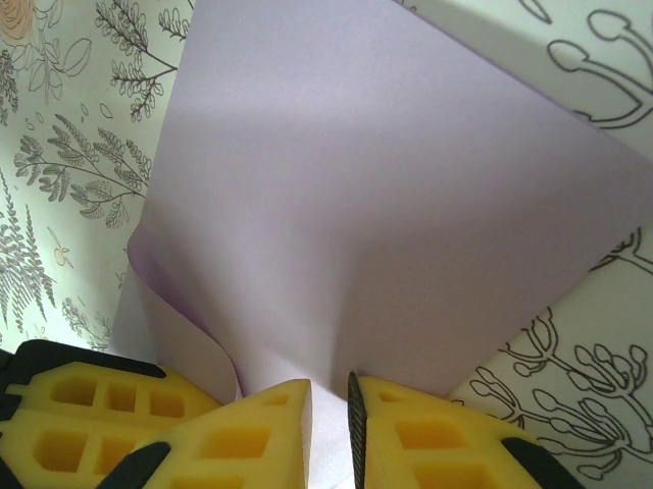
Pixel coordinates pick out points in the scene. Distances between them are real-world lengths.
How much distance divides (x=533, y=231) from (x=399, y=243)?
0.024m

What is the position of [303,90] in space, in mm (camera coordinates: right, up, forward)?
(-5, 32, 82)

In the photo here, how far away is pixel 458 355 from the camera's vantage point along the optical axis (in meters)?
0.077

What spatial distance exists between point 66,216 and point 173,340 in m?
0.073

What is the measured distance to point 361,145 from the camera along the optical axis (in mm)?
77

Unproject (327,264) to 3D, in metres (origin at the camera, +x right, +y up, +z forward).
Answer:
(-0.001, -0.004, 0.089)

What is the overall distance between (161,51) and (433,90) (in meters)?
0.075

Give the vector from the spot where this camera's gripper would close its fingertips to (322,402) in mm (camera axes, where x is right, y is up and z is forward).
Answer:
(-3, -5, 8)

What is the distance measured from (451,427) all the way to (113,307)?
0.442 ft

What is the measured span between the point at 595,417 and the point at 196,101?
10.7 cm

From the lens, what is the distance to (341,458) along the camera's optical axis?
0.337ft

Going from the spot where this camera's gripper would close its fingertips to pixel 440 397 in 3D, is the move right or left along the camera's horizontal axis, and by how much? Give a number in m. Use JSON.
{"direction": "right", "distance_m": 0.022}

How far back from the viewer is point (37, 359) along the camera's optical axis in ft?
0.350

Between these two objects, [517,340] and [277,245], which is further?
[277,245]

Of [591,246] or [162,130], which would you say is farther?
[162,130]

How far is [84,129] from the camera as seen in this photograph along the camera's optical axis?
0.439 feet

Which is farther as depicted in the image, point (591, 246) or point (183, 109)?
point (183, 109)

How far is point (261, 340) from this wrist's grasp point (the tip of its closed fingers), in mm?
26

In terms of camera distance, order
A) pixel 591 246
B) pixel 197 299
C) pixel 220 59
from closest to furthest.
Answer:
pixel 591 246
pixel 220 59
pixel 197 299

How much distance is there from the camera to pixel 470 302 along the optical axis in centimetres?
7.3

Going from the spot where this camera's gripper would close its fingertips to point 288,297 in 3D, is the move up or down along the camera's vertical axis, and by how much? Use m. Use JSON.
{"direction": "up", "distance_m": 0.022}

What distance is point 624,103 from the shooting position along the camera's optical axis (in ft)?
0.176

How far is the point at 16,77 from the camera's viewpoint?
5.98 inches

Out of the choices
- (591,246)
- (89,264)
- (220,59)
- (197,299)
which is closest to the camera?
(591,246)

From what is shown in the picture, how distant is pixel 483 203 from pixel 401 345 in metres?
0.034

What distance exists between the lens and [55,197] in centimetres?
15.8

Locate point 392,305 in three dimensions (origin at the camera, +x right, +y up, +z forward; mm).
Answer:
(13, -13, 82)
